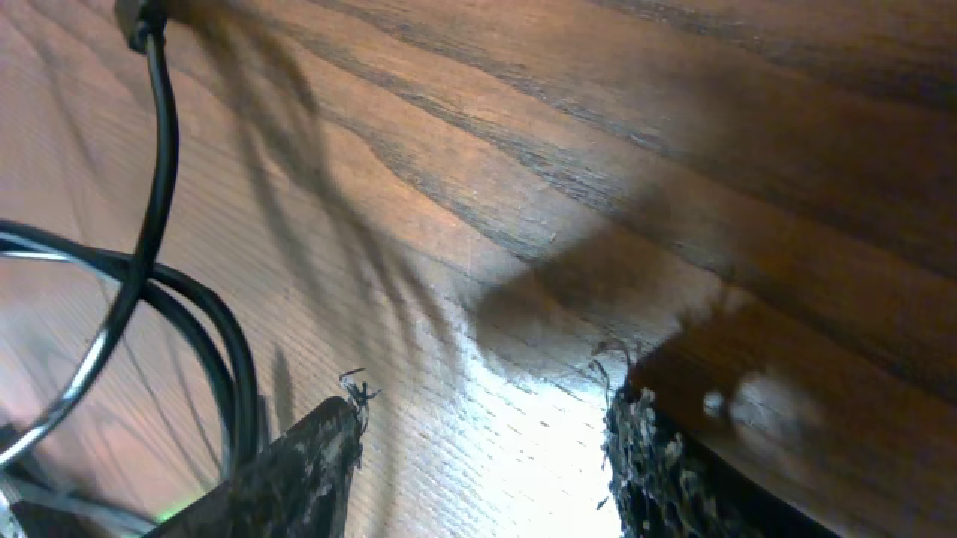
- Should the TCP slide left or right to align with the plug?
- left
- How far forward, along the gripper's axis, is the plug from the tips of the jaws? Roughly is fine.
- 11 cm
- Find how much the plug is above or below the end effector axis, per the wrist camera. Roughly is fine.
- up: 8 cm
